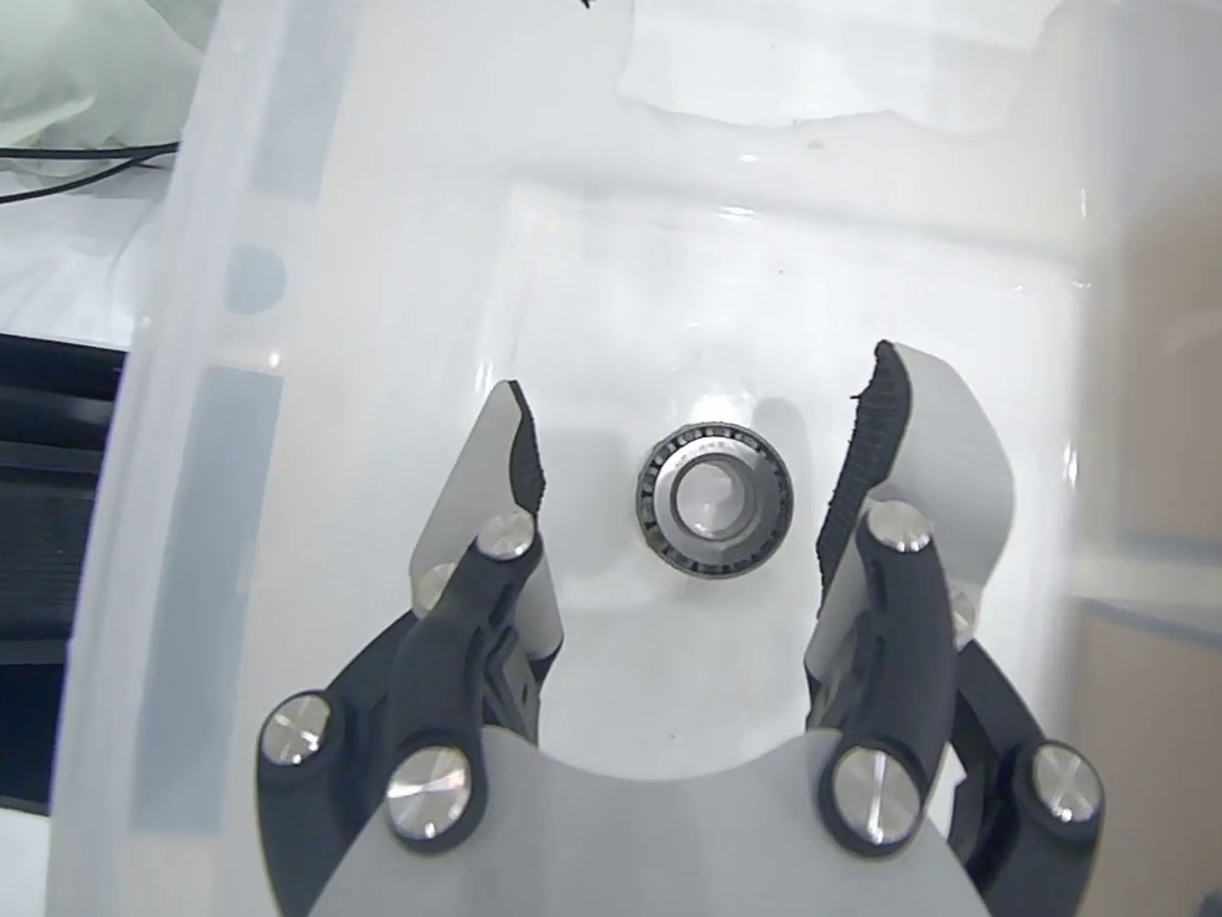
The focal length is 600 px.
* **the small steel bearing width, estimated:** 37 mm
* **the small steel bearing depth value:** 152 mm
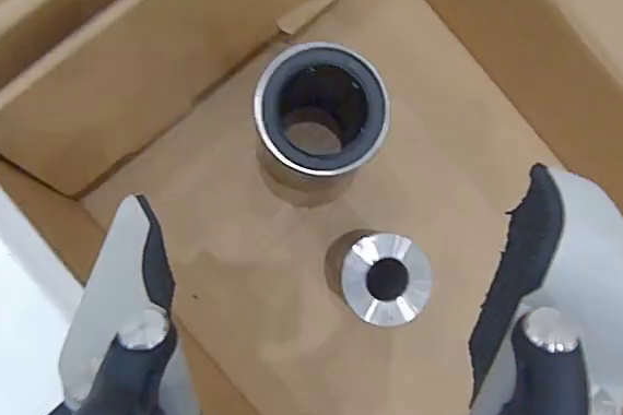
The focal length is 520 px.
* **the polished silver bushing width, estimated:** 38 mm
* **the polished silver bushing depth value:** 207 mm
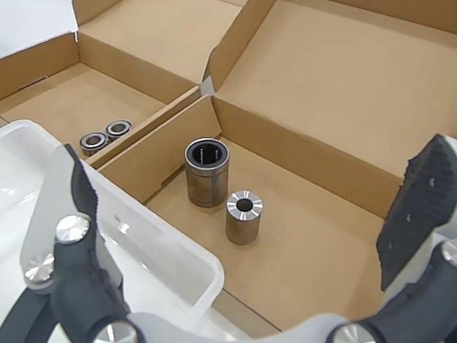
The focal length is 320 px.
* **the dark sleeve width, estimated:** 47 mm
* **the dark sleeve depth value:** 356 mm
